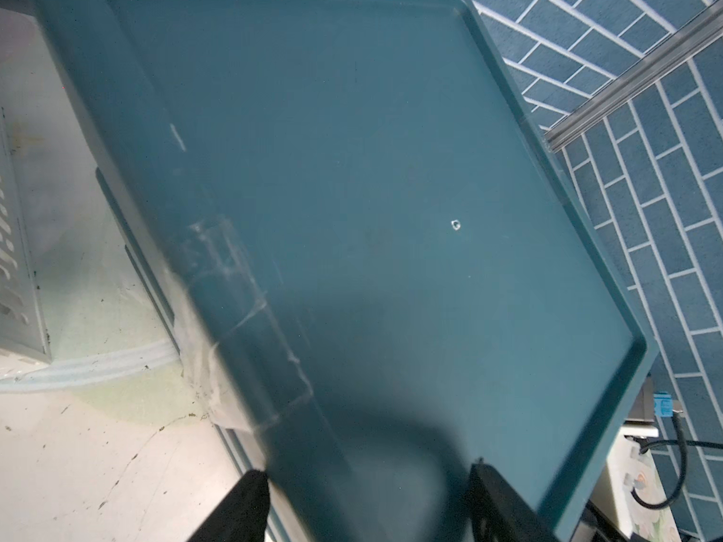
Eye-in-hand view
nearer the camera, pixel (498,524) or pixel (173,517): Pixel (498,524)
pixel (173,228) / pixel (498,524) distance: 9.9 centimetres
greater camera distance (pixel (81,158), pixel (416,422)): Pixel (81,158)
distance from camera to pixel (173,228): 7.7 centimetres
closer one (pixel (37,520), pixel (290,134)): Pixel (290,134)
